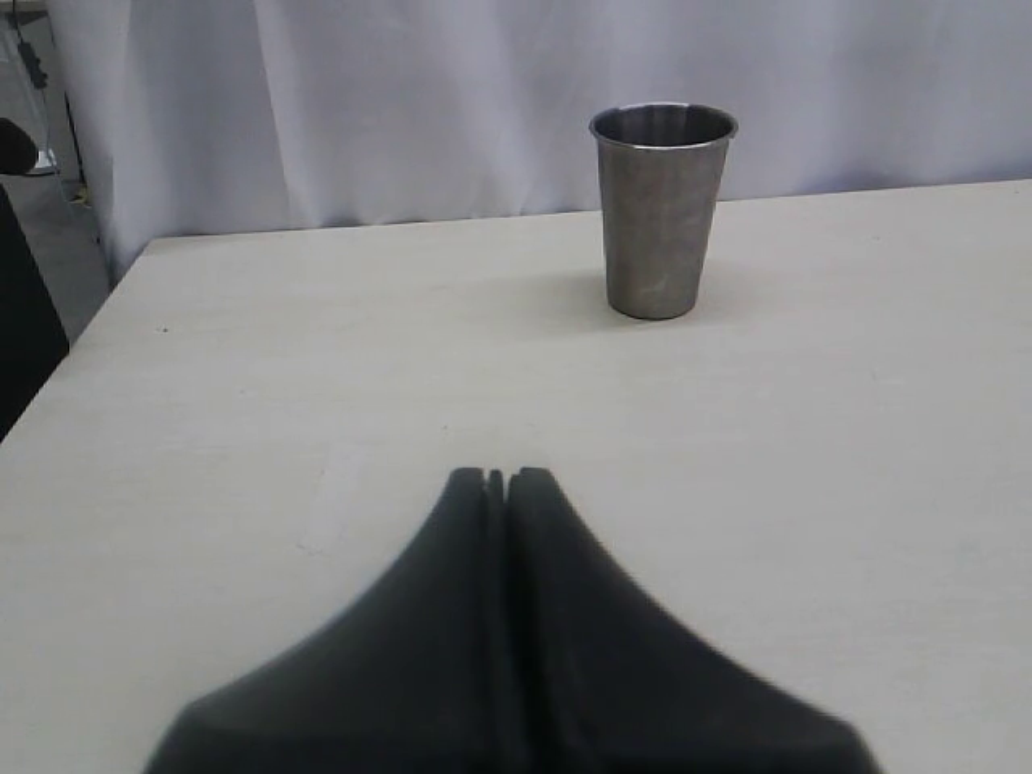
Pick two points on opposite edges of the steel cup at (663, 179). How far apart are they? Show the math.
True size ~ 14.1 cm
Opposite edges: (663, 104), (663, 320)
Size in pixels = 320 - 104 = 216 px
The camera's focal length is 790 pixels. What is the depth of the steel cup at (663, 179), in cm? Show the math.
Depth = focal length * true size / size in pixels = 790 * 14.1 / 216 = 51.6 cm
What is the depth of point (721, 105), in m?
0.651
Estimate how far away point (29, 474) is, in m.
0.424
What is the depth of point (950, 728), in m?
0.280
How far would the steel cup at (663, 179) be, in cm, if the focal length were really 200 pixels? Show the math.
Depth = focal length * true size / size in pixels = 200 * 14.1 / 216 = 13.1 cm
